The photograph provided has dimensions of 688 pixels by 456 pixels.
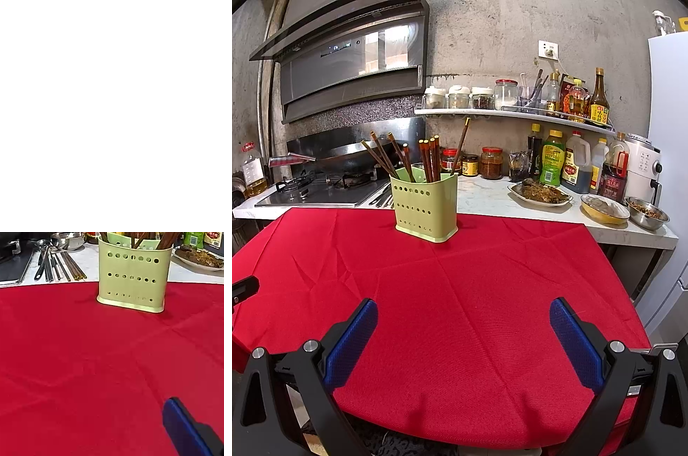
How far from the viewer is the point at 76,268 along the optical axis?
0.623 meters

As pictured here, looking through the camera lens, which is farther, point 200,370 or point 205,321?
point 205,321

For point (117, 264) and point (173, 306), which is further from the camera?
point (173, 306)

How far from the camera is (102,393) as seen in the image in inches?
11.55

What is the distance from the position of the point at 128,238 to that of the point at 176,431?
43.7 cm

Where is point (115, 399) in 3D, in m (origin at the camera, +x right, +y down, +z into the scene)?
(0.006, 0.072, 0.288)

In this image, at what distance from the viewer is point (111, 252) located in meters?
0.395

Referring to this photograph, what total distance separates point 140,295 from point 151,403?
0.753 ft

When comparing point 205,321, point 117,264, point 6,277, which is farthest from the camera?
point 6,277

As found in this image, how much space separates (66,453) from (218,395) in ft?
0.731

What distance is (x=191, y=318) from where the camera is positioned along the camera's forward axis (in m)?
0.450

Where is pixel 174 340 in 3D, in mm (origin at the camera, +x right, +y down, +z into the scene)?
(111, -6, 392)

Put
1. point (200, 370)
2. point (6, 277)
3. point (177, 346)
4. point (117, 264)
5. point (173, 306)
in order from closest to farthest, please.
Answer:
point (200, 370) < point (177, 346) < point (117, 264) < point (173, 306) < point (6, 277)

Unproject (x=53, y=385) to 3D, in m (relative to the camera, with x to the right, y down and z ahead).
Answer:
(-0.077, 0.057, 0.296)

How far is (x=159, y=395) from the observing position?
0.298 m

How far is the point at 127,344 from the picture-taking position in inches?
14.75

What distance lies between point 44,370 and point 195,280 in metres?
0.511

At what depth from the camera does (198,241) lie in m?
0.878

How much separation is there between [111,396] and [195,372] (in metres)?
0.139

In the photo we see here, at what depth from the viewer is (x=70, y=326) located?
0.399 meters

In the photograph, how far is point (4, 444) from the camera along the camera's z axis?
0.724 ft

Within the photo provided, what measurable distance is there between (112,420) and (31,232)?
33.12 inches

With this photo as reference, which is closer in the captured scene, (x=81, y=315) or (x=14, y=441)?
(x=14, y=441)
